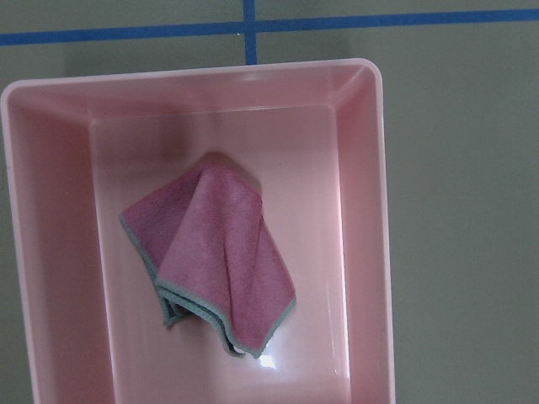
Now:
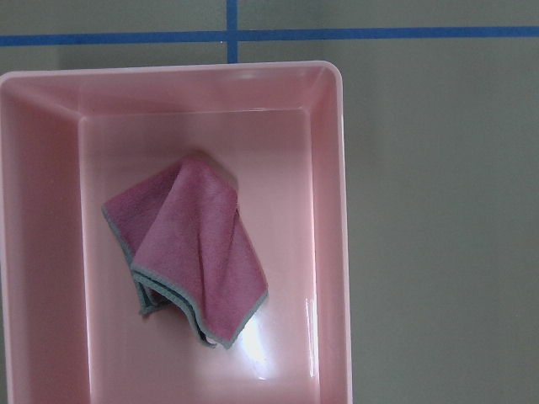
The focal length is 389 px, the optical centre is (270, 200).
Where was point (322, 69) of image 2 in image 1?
[360, 68]
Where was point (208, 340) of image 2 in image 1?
[236, 350]
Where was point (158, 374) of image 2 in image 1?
[185, 384]
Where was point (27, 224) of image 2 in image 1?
[44, 242]
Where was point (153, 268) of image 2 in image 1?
[181, 284]
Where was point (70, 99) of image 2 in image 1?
[81, 104]
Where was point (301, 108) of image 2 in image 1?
[326, 105]
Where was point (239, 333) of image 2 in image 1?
[268, 341]
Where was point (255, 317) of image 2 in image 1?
[283, 323]
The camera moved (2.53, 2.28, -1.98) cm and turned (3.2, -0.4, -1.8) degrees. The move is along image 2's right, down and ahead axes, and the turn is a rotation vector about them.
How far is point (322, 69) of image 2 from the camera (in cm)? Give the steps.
In image 1: (360, 68)
Lens distortion: small
Corrected for the turn = (360, 68) rotated by (-3.2, 0.4, 1.8) degrees = (365, 94)
Parallax in x = 365 − 322 = 43 px
Pixels from centre = 365 − 270 = 95 px
Depth = (focal length × move right − pixels from centre × move ahead) / parallax = (389 × 2.53 − 95 × (-1.98)) / 43 = (984.17 − (-188.1)) / 43 = 1172.27 / 43 = 27.3 cm
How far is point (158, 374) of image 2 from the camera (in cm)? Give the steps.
In image 1: (185, 384)
Lens distortion: small
Corrected for the turn = (185, 384) rotated by (-3.2, 0.4, 1.8) degrees = (179, 408)
Parallax in y = 408 − 374 = 34 px
Pixels from centre = 408 − 200 = 208 px
Depth = (focal length × move down − pixels from centre × move ahead) / parallax = (389 × 2.28 − 208 × (-1.98)) / 34 = (886.92 − (-411.84)) / 34 = 1298.76 / 34 = 38.2 cm
